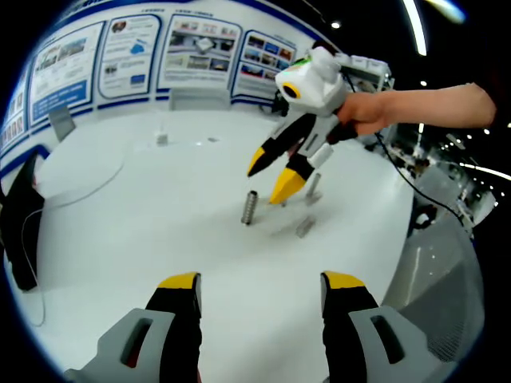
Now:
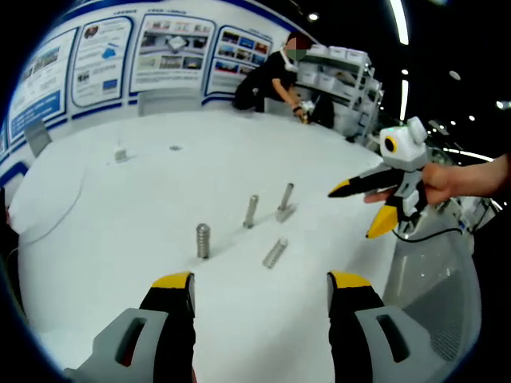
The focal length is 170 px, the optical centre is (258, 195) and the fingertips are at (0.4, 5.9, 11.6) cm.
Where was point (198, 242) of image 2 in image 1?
[246, 207]
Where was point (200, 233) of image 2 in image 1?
[250, 198]
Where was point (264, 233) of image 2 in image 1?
[296, 212]
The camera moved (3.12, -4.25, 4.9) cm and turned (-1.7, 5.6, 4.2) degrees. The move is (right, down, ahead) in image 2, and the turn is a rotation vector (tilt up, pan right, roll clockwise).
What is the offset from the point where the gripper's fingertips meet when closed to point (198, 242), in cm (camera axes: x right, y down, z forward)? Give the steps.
Match in image 1: (246, 207)
Lens distortion: too large to triangulate
Depth ≈ 18.2 cm
Right of the camera ≈ -6.9 cm
Down from the camera ≈ 5.5 cm
From the fingertips = (right, down, depth) - fingertips = (-6.9, 5.5, 18.2) - (0.4, 5.9, 11.6) = (-7.3, -0.4, 6.6) cm
Is that point where the fingertips would close? no
